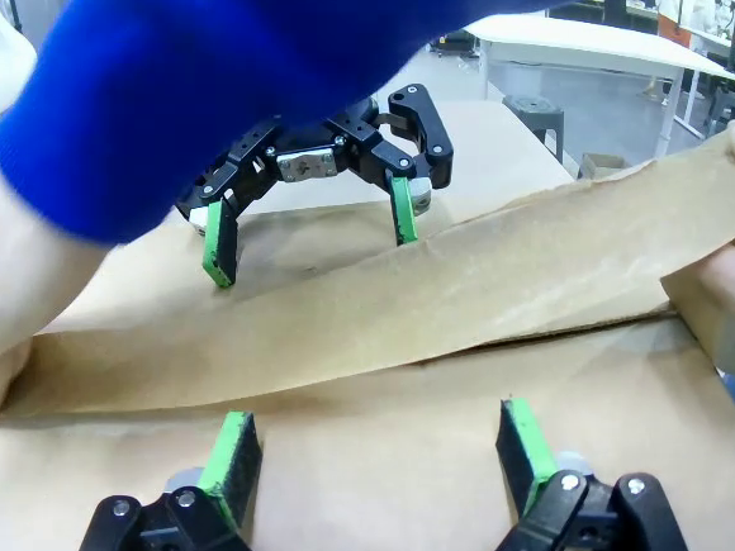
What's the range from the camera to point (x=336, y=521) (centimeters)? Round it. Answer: Somewhere near 13cm.
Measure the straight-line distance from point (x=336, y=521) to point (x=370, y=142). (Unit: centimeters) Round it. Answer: The distance is about 18cm.
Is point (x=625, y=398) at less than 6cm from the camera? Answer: No.
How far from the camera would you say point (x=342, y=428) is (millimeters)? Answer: That's 159mm.
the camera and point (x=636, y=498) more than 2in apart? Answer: Yes.
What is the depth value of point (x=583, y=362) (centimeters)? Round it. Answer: Point (x=583, y=362) sits about 17cm away.
